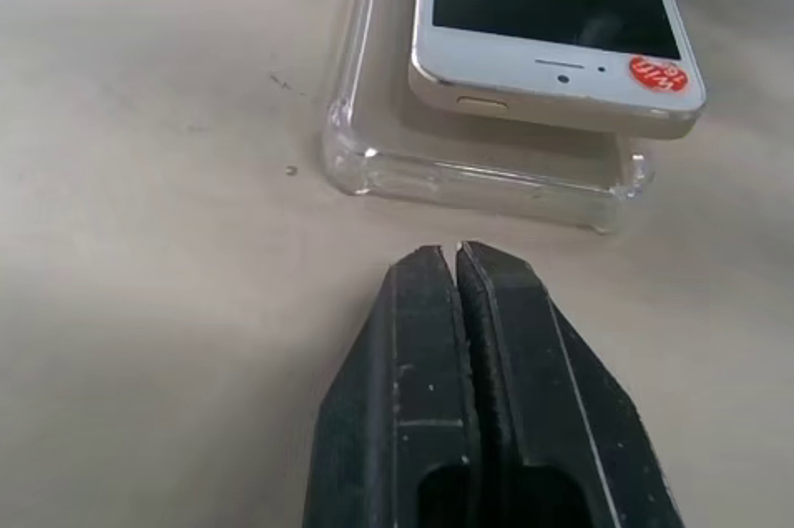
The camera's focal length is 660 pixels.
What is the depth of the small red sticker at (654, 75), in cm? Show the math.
Actual size ≈ 1.0 cm
Opposite edges: (629, 69), (686, 83)
Size in pixels = √((686 - 629)² + (83 - 69)²) = 59 px
Depth = focal length × actual size / size in pixels = 660 × 1.0 / 59 = 11.2 cm
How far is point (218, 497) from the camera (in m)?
0.08
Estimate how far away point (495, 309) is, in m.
0.07
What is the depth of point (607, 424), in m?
0.06
